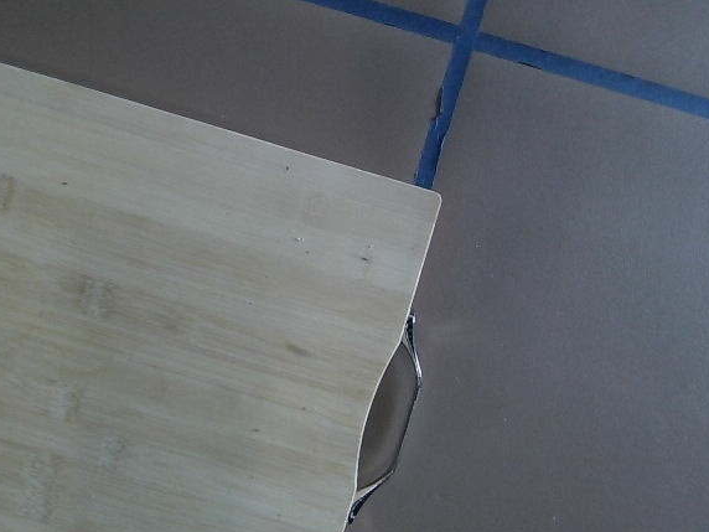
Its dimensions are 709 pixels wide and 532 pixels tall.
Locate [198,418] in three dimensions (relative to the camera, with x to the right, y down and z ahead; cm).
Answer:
(-8.2, 8.1, 30.2)

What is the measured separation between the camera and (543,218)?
0.315 metres

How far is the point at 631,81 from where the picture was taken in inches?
12.32

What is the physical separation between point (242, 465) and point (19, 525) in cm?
12.5

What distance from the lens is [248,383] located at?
301 millimetres

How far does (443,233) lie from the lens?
313 mm

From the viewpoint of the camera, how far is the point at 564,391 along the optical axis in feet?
1.045

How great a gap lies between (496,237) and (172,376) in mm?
189

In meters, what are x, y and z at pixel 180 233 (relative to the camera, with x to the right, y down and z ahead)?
(-0.091, -0.017, 0.299)

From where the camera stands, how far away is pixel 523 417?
318mm

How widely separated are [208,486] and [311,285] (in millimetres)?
120

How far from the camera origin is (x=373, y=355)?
303 millimetres

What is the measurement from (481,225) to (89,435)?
0.238m

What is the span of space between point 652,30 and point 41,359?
37.2cm

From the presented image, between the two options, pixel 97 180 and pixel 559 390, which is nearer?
pixel 97 180

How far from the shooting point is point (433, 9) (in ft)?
1.014

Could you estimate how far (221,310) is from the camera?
11.81 inches

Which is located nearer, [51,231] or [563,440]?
[51,231]

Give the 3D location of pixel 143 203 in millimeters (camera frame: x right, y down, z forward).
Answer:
(-110, -32, 298)

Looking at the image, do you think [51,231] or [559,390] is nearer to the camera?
[51,231]

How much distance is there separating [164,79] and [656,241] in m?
0.281
